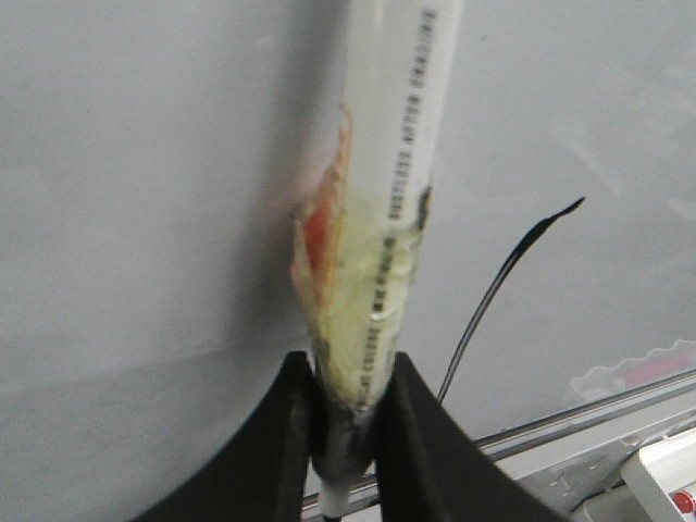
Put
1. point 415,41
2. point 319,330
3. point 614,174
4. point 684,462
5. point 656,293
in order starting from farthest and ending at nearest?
point 684,462 > point 656,293 > point 614,174 > point 319,330 > point 415,41

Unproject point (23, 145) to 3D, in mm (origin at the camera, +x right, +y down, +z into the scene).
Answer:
(-49, -14, 81)

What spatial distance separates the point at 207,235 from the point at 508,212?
7.8cm

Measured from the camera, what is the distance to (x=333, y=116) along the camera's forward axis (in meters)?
0.10

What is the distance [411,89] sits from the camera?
0.255 feet

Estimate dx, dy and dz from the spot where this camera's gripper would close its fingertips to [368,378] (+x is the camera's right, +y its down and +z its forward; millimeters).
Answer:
(4, -7, -17)

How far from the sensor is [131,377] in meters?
0.12

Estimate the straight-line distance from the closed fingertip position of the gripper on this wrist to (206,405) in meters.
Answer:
0.05

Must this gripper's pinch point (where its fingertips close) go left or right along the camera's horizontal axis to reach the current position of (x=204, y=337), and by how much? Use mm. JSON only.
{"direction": "left", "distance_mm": 33}

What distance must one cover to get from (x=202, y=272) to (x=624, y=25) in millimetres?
102

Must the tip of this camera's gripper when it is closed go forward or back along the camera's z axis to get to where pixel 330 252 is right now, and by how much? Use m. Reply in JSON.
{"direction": "back", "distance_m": 0.024}

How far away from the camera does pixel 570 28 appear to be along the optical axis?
108mm

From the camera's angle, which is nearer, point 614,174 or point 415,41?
point 415,41

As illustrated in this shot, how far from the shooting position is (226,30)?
0.08 metres

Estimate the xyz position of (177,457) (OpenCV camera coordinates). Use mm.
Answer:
(-49, 62, 154)

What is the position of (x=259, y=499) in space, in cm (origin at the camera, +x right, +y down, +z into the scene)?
(-1.1, 3.1, 6.4)

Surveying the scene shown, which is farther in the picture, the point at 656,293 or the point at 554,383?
the point at 554,383

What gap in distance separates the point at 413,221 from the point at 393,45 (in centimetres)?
2.7

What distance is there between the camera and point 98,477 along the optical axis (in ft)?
0.47

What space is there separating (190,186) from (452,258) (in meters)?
0.07

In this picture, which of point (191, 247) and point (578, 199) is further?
point (578, 199)

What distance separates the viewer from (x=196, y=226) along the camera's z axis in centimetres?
10.3

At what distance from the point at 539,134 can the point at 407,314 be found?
6.0 cm

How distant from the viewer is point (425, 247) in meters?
0.14

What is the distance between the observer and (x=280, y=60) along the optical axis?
0.09 meters

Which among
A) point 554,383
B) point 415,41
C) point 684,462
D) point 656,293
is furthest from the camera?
point 684,462

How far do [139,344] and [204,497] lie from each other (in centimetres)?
6.1
